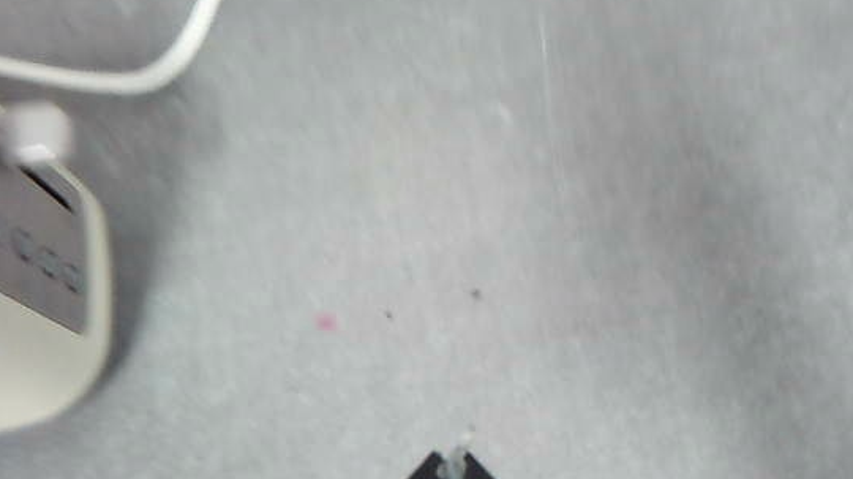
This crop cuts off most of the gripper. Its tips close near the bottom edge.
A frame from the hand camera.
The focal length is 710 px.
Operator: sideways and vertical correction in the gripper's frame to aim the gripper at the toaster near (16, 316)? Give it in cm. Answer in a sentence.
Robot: It's 18.8 cm left and 3.3 cm down in the gripper's frame.
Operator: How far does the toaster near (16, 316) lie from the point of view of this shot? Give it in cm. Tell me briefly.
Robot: Depth: 30.3 cm.
